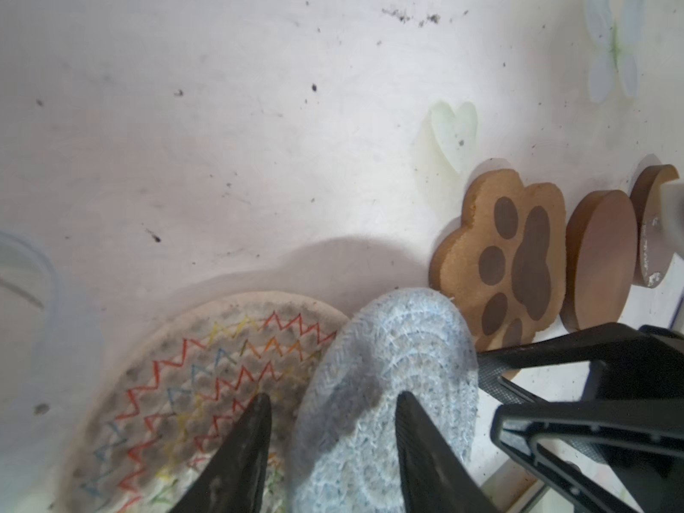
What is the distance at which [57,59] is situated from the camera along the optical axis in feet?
0.227

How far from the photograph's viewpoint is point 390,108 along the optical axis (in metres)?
0.121

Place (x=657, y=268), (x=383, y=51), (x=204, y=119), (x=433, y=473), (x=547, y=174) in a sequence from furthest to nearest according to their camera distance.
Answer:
(x=657, y=268) → (x=547, y=174) → (x=383, y=51) → (x=204, y=119) → (x=433, y=473)

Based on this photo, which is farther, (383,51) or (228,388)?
(383,51)

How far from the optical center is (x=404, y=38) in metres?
0.120

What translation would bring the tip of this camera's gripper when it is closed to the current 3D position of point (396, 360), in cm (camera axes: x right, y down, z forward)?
(2.4, -1.0, 1.8)

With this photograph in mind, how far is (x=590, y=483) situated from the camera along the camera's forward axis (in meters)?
0.116

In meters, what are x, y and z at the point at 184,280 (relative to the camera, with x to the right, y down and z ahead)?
(-0.050, 0.007, 0.090)

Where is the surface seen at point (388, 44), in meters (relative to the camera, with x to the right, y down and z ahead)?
(0.019, -0.082, 0.117)

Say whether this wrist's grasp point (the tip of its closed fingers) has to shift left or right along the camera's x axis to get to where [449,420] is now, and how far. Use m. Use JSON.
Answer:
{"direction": "right", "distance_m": 0.052}

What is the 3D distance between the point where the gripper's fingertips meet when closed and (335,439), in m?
0.013

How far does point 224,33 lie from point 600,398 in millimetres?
220

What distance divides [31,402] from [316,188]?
9.9 cm

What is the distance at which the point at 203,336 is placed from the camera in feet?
0.307

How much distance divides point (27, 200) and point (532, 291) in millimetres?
230

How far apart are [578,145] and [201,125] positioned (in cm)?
24.4

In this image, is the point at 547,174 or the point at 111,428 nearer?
the point at 111,428

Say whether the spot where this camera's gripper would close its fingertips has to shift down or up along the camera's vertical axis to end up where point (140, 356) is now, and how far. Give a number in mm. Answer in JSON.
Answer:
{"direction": "up", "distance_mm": 21}

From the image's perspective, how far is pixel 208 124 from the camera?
8.8 cm

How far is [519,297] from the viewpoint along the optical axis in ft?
0.580

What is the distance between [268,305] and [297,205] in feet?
0.117

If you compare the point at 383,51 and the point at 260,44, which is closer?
the point at 260,44

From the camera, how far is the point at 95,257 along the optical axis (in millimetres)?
78

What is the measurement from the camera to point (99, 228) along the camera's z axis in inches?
3.06

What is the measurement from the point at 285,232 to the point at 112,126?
57 mm

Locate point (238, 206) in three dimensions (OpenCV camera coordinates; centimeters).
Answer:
(-3.5, -1.6, 9.5)

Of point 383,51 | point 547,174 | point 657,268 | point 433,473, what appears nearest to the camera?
point 433,473
